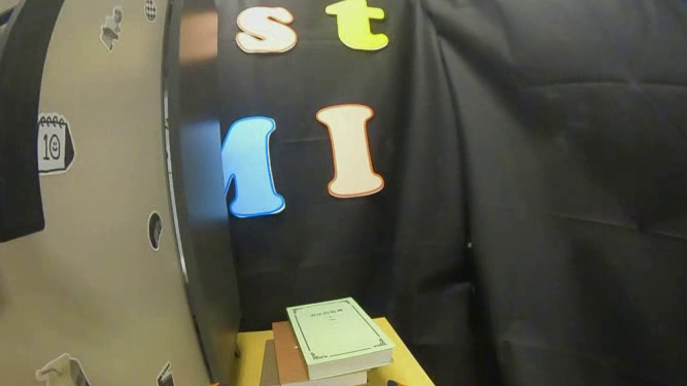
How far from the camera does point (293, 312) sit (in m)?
0.672

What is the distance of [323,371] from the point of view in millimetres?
488

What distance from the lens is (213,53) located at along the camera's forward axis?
0.623m

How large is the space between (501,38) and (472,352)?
0.995m

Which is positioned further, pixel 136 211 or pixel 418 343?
pixel 418 343

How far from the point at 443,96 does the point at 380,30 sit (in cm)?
33.5

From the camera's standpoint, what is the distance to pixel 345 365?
0.502 metres

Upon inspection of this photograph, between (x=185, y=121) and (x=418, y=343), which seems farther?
(x=418, y=343)

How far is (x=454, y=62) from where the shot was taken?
0.877m

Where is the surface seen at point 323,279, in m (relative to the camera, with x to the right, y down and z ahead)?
(-0.052, 0.269, 0.869)

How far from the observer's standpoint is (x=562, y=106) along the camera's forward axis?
60.9 centimetres

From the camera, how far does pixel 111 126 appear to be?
0.213 meters

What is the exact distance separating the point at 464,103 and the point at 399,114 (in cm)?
19.9

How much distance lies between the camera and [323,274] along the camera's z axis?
34.26 inches

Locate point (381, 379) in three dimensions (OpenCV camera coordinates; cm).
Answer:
(8.9, 41.8, 55.8)

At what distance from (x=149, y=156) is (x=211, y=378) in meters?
0.355

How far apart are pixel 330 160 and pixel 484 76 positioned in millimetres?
513

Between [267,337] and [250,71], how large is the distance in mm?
817

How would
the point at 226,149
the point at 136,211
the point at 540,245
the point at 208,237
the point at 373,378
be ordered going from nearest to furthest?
the point at 136,211
the point at 208,237
the point at 373,378
the point at 540,245
the point at 226,149

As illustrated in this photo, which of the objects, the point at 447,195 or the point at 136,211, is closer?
the point at 136,211

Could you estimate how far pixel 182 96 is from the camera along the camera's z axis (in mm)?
380

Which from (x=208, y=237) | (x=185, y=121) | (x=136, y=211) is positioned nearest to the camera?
(x=136, y=211)

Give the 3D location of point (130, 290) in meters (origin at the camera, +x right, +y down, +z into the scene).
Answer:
(-0.172, 0.083, 0.213)
